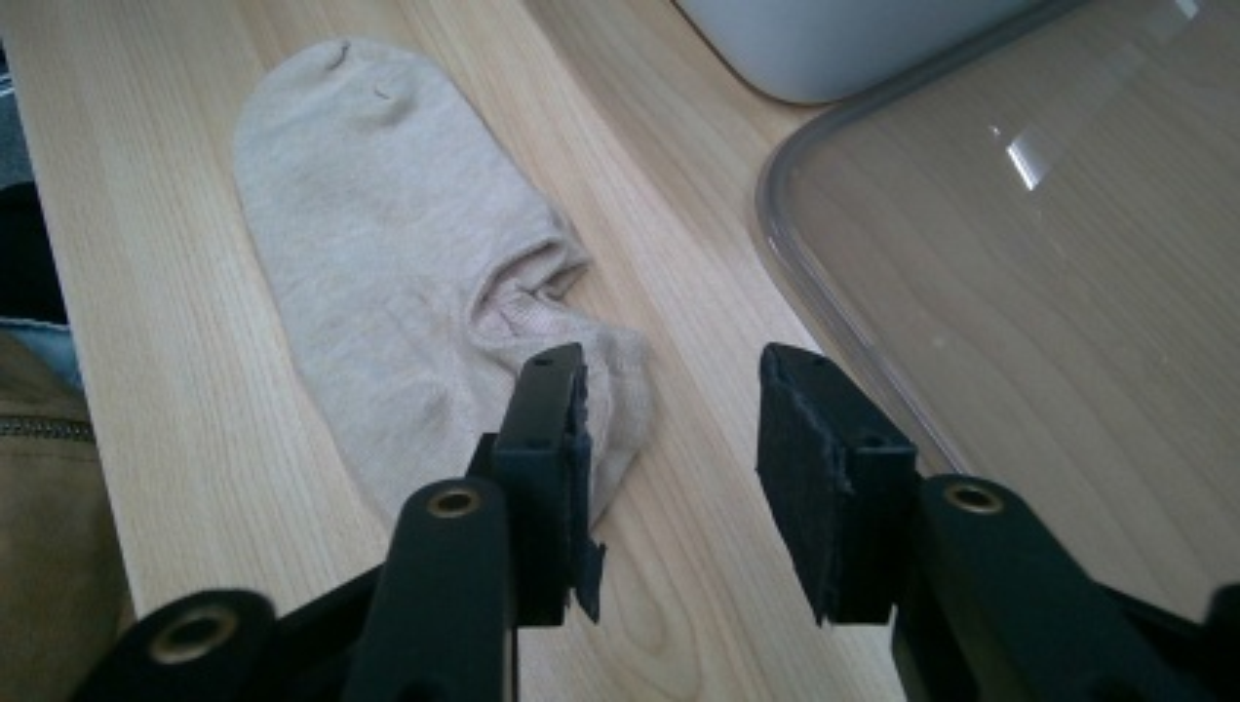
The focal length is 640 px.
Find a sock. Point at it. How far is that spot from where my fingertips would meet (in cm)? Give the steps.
Where the fingertips would meet: at (669, 387), depth ≈ 11.2 cm
Sock: at (396, 279), depth ≈ 19.4 cm
Ahead = object depth - fingertip depth = 19.4 - 11.2 = 8.2 cm
Right of the fingertips ≈ -7.7 cm
Down from the fingertips ≈ -2.8 cm
Straight-line distance = √(ahead² + right² + down²) = √(8.2² + (-7.7)² + (-2.8)²) = 11.6 cm
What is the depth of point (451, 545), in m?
0.06
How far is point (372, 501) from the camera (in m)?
0.17
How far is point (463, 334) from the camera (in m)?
0.19
